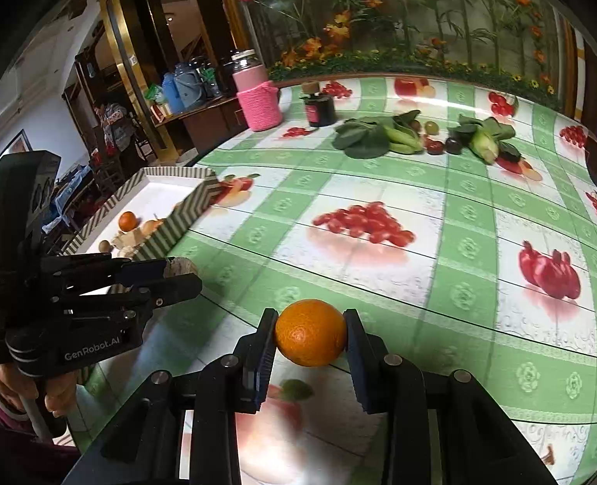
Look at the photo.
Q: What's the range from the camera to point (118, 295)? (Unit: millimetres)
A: 106 millimetres.
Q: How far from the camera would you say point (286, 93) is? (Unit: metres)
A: 0.556 metres.
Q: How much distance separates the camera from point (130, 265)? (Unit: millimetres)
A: 147 millimetres.
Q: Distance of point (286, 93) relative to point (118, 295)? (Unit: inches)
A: 24.7 inches.
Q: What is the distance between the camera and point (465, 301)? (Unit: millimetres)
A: 138 millimetres.
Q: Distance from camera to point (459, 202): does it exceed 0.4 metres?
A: No.
